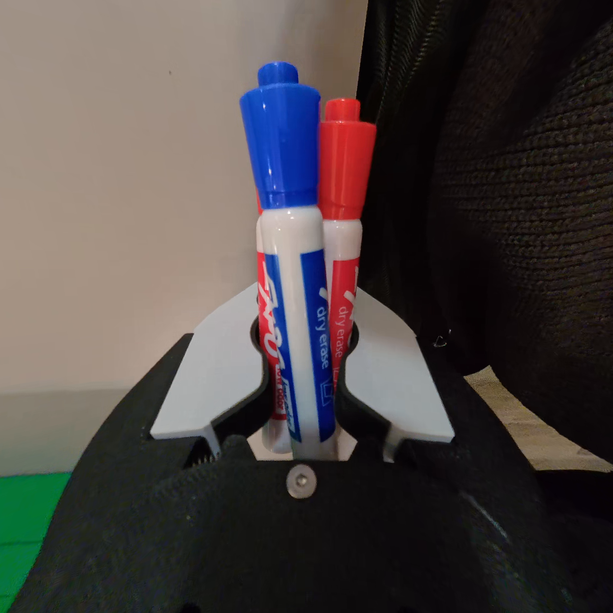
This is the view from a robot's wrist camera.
Query: Given the spot at (506, 209) and the spot at (10, 549), return the one farther from the camera. Tell me briefly.
Result: I think the spot at (10, 549).
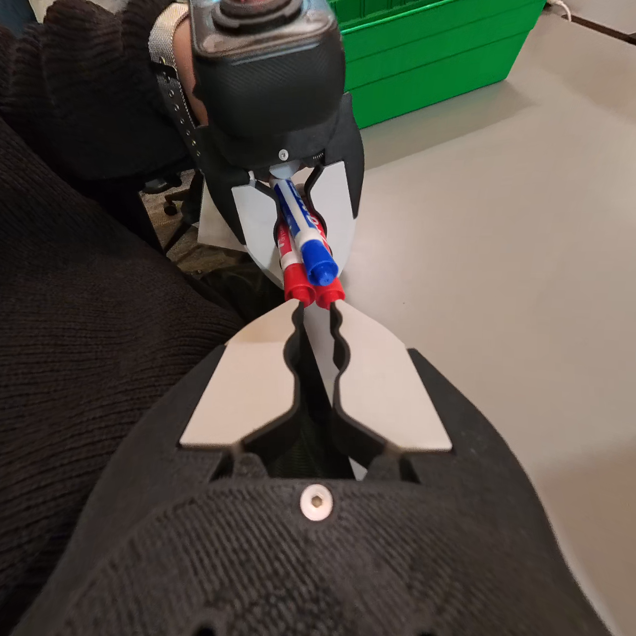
Query: Given the spot at (388, 162) and the spot at (71, 325), return the one farther from the camera. Tell me briefly.
Result: I think the spot at (388, 162).
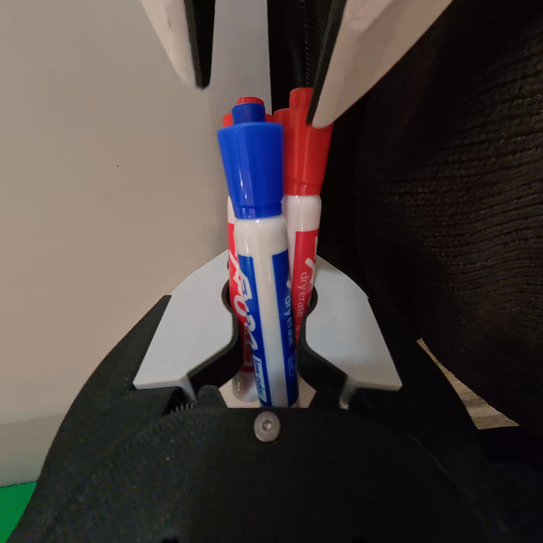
Query: Given the spot at (430, 461) and the spot at (218, 30), return the one farther from the camera. Tell me briefly.
Result: I think the spot at (218, 30).
